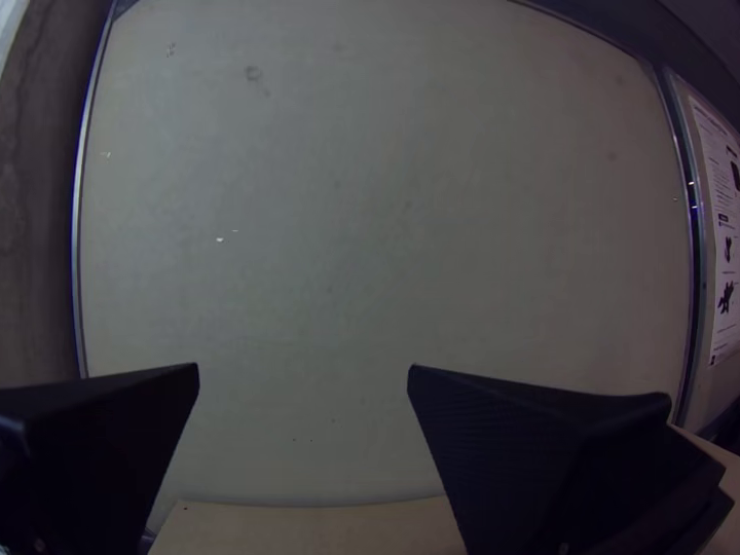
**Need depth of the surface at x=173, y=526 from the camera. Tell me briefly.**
The depth is 40.8 cm.

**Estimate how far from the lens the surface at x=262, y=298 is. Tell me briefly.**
It's 53.4 cm away.

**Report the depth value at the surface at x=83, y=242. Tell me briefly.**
Close to 48.0 cm.

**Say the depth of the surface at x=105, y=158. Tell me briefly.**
The depth is 48.1 cm.

